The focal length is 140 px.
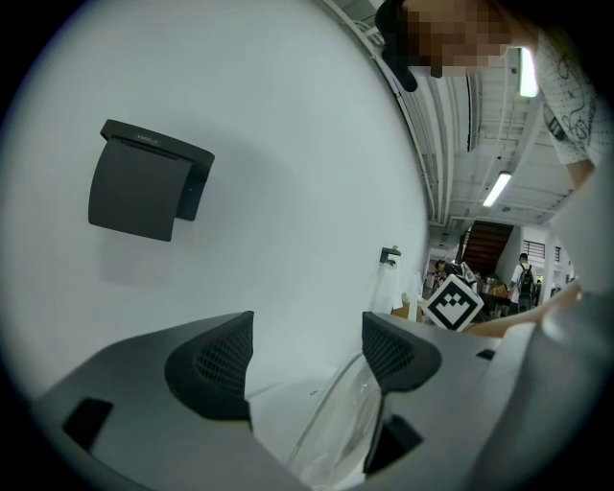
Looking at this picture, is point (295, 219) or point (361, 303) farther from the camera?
point (361, 303)

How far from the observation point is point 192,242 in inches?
9.10

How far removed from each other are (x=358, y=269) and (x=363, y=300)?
25.1 centimetres

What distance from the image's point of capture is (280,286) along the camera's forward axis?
387 mm

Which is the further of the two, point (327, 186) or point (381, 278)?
point (381, 278)

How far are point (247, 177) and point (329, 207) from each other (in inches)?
10.98

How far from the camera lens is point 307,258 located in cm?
44.1

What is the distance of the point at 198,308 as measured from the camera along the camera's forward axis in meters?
0.25

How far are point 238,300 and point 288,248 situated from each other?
18.1 centimetres

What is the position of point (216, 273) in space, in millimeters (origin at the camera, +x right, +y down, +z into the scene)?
(-192, 61, 269)

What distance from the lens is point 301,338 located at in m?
0.48

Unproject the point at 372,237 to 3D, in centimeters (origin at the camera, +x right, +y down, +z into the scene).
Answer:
(35.0, -3.9, 75.2)

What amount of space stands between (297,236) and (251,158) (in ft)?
0.75

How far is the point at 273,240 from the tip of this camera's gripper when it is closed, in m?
0.27

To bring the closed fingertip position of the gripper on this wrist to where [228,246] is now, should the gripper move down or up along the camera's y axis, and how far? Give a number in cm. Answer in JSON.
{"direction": "up", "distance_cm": 4.8}

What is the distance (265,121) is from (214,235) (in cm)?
29.3

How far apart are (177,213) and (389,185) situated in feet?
3.55

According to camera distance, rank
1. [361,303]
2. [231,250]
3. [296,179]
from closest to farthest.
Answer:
[231,250]
[296,179]
[361,303]

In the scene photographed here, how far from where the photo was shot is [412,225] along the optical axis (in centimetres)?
156.0

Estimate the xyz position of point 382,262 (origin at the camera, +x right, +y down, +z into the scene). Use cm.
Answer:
(47.9, 11.6, 87.9)

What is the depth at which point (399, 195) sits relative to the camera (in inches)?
41.31

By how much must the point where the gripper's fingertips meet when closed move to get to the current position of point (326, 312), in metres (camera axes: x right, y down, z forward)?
(0.066, 0.225, 0.450)

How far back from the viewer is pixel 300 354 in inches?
19.24

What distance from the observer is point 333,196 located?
48.2 cm

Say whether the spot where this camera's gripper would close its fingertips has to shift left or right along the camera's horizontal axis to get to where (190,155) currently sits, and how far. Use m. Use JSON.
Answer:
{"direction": "left", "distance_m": 0.156}

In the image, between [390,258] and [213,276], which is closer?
[213,276]

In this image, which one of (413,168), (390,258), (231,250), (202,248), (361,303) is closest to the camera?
(202,248)
